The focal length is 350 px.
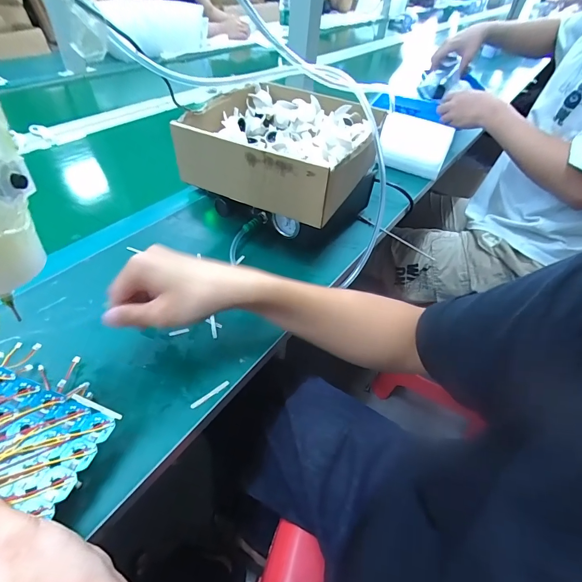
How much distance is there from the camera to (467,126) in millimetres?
715

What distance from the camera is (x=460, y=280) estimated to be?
749mm

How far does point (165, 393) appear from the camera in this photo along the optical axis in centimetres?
29.9

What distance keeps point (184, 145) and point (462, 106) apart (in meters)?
0.578

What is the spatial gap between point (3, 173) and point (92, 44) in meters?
0.108

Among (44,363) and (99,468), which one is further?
(44,363)

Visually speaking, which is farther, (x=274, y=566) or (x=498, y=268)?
(x=498, y=268)

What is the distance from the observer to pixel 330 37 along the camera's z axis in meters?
1.731

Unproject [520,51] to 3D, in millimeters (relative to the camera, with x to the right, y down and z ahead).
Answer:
(579, -600, 907)

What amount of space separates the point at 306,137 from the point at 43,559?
45.4cm

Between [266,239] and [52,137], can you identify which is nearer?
[266,239]

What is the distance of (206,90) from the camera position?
2.837ft

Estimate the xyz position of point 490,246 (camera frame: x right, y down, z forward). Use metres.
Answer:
(0.396, -0.087, 0.698)

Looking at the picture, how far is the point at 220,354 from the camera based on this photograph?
1.107ft

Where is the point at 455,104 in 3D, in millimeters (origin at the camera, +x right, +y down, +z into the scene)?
(323, -364, 702)

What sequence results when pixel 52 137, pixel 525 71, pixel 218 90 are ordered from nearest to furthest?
pixel 52 137 → pixel 218 90 → pixel 525 71

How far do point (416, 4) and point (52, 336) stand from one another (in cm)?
274.3

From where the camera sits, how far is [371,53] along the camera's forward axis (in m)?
1.376

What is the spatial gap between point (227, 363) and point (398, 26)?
2.108 metres

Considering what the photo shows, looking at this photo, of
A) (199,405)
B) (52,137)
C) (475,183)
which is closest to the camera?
(199,405)

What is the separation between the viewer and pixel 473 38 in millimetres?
778

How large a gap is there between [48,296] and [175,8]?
43.05 inches

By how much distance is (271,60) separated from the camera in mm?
1328
